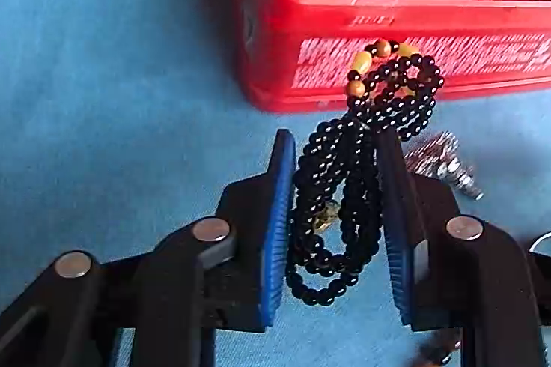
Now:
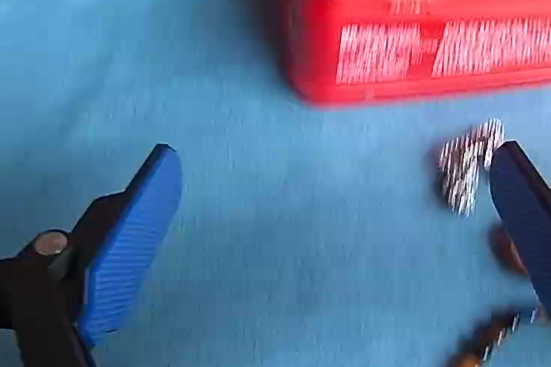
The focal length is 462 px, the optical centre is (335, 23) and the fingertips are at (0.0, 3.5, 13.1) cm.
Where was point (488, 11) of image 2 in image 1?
[448, 27]
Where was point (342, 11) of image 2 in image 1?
[304, 20]
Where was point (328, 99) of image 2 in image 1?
[283, 105]
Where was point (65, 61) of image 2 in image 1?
[13, 52]
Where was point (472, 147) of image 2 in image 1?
[426, 158]
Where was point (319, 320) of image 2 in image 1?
[280, 328]
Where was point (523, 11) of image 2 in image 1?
[481, 28]
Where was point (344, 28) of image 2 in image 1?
[304, 37]
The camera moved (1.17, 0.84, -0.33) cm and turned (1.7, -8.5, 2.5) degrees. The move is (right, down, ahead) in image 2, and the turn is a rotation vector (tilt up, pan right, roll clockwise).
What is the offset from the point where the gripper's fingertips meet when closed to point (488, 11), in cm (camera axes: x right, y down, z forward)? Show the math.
Match in image 1: (448, 27)
Lens distortion: too large to triangulate
Estimated depth ≈ 18.4 cm
Right of the camera ≈ 6.3 cm
Down from the camera ≈ -0.5 cm
From the fingertips = (right, down, depth) − fingertips = (6.3, -0.5, 18.4) − (0.0, 3.5, 13.1) = (6.3, -4.0, 5.3) cm
Would the fingertips close on that exact spot? no
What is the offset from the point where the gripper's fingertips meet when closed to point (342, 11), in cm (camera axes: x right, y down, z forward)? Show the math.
Match in image 1: (304, 20)
Lens distortion: small
Corrected for the turn = (304, 20) rotated by (-1.7, 8.5, -2.5) degrees = (373, 34)
Shift in x = 373 − 342 = 31 px
Pixels from centre = 373 − 335 = 38 px
Depth = (focal length × move right − pixels from centre × move ahead) / shift = (462 × 1.17 − 38 × (-0.33)) / 31 = (540.54 − (-12.54)) / 31 = 553.08 / 31 = 17.8 cm
Right of the camera = (x − centre x) × depth / focal length = (342 − 335) × 17.8 / 462 = 0.3 cm
Down from the camera = (y − centre y) × depth / focal length = (11 − 23) × 17.8 / 462 = -0.5 cm
From the fingertips = (right, down, depth) − fingertips = (0.3, -0.5, 17.8) − (0.0, 3.5, 13.1) = (0.3, -4.0, 4.7) cm
Would the fingertips close on that exact spot? no
